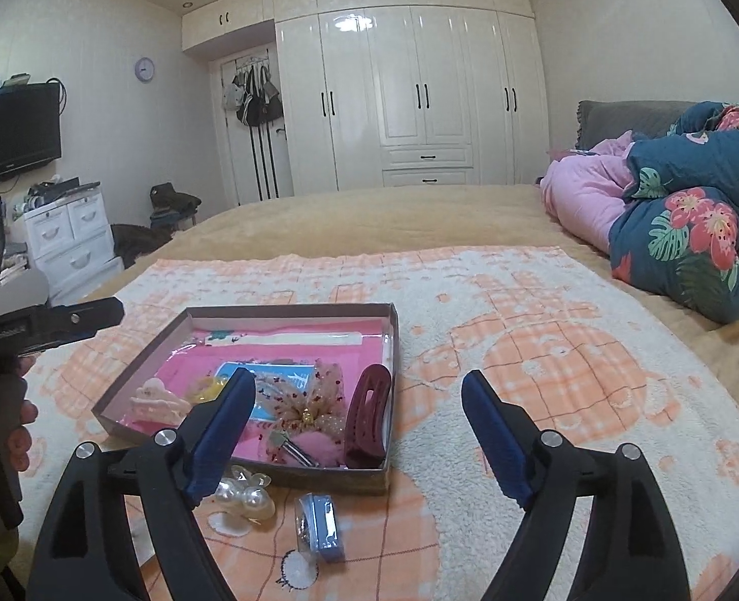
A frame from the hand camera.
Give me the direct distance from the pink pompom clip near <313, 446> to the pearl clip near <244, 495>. 2.4 inches
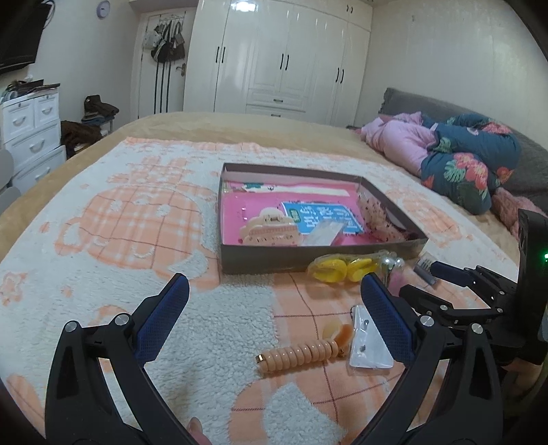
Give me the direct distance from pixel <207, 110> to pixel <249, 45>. 38.9 inches
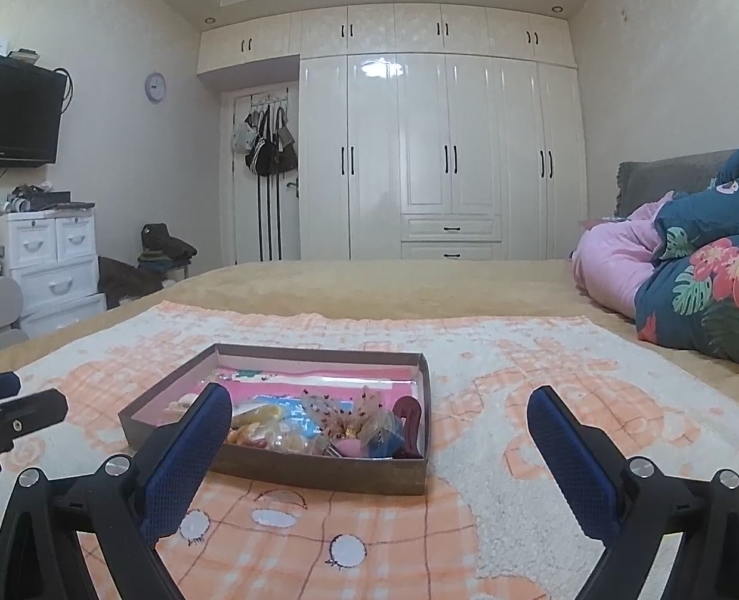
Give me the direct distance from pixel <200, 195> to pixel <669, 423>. 136.3 inches
